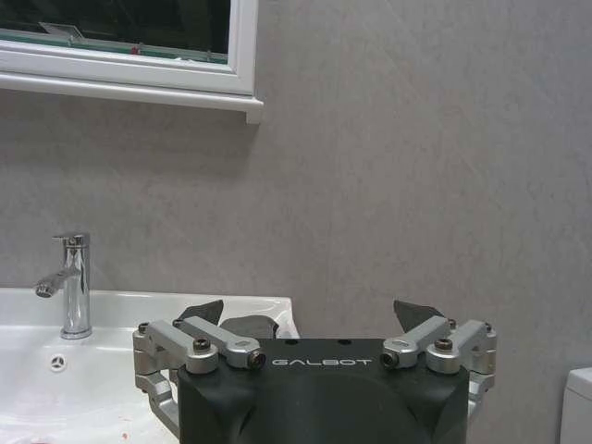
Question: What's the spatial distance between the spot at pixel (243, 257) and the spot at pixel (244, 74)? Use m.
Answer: about 0.354 meters

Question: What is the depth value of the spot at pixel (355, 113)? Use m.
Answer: about 0.770 meters

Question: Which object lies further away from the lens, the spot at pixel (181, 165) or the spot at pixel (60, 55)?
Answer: the spot at pixel (181, 165)

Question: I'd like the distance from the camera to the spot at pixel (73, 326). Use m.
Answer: about 0.637 meters

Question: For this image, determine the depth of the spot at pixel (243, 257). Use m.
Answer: about 0.750 meters

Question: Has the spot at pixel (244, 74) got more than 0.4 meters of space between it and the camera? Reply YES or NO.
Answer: YES

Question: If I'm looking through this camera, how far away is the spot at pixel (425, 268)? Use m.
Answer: about 0.803 meters

